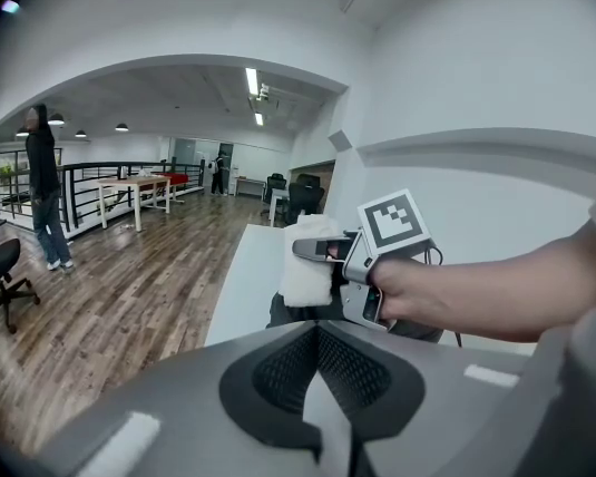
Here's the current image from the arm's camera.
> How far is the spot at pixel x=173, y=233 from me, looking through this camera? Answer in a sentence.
In camera coordinates, the spot at pixel x=173, y=233 has a depth of 2.31 metres.
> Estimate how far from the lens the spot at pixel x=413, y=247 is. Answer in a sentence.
Judging by eye, the spot at pixel x=413, y=247 is 0.16 metres from the camera.
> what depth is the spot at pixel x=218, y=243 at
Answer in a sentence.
The spot at pixel x=218, y=243 is at a depth of 2.32 metres.
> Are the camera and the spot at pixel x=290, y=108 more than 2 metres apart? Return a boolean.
true
